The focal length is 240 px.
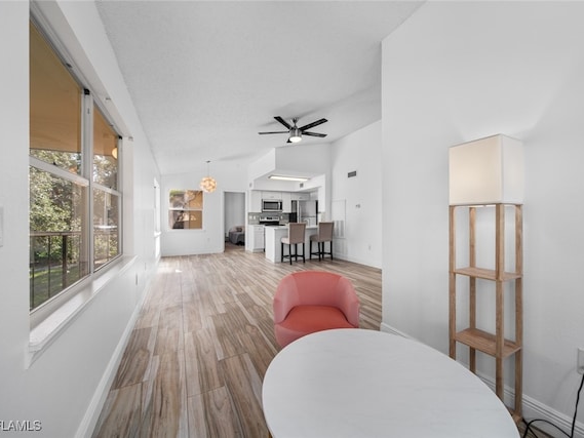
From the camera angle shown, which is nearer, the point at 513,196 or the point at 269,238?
the point at 513,196

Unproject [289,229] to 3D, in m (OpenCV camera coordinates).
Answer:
(-0.04, 0.24, 5.71)

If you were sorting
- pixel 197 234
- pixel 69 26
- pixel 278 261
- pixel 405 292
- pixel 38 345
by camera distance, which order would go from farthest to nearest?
pixel 197 234 → pixel 278 261 → pixel 405 292 → pixel 69 26 → pixel 38 345

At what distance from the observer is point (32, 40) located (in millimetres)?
1179

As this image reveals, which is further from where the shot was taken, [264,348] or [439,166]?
[264,348]

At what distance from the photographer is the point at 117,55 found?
83.1 inches

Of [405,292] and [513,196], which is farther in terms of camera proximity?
[405,292]

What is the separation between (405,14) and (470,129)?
1.19 metres

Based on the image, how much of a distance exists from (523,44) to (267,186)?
22.7 feet

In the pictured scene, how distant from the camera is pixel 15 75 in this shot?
2.75 ft

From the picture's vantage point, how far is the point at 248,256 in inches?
282

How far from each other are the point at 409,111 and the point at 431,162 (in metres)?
0.52

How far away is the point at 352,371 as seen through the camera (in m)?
1.06

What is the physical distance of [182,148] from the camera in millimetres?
4936

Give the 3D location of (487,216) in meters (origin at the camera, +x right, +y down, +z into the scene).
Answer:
(1.27, -0.01, 1.56)

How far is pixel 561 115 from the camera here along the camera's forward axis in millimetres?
1223

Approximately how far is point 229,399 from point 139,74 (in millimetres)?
2896

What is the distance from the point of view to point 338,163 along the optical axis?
6772mm

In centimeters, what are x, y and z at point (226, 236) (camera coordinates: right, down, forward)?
(-297, 79, 1122)

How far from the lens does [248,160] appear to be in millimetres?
7364

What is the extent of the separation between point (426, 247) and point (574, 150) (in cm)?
101

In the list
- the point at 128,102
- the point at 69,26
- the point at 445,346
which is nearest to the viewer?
the point at 69,26

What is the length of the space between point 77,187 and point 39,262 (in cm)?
61
